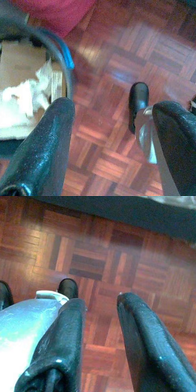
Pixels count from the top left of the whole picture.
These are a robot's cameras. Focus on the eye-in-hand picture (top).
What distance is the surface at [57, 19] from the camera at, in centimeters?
The depth is 45.4 cm.
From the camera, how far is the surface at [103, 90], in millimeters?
Depth: 642 mm.
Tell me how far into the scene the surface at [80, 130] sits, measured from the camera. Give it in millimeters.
The surface at [80, 130] sits about 681 mm away.
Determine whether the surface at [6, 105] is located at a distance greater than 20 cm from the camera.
yep
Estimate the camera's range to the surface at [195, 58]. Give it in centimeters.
Roughly 59.2 cm from the viewpoint.
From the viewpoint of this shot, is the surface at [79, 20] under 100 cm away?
yep
